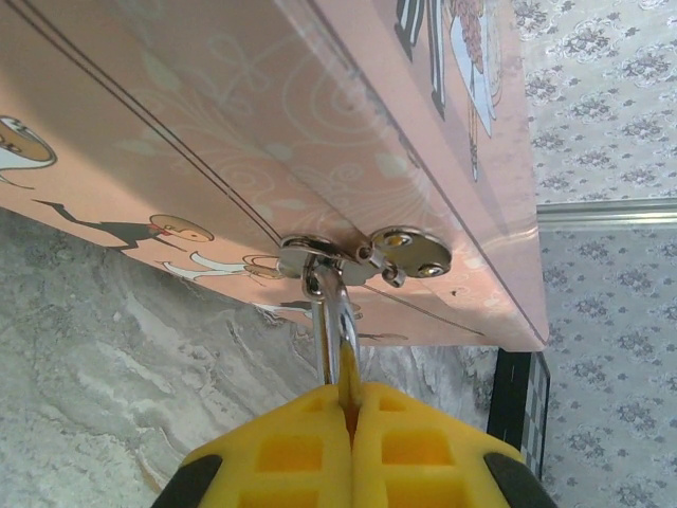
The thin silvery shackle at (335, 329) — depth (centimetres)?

7.9

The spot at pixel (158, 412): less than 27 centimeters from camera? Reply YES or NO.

YES

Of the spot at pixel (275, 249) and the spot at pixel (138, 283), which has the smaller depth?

spot at pixel (275, 249)

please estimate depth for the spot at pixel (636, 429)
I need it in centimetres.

62.5

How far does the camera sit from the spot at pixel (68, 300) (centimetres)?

11.8

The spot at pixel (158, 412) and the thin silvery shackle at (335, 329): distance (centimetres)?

9.7

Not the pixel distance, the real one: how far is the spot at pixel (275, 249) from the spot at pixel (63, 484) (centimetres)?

9.3

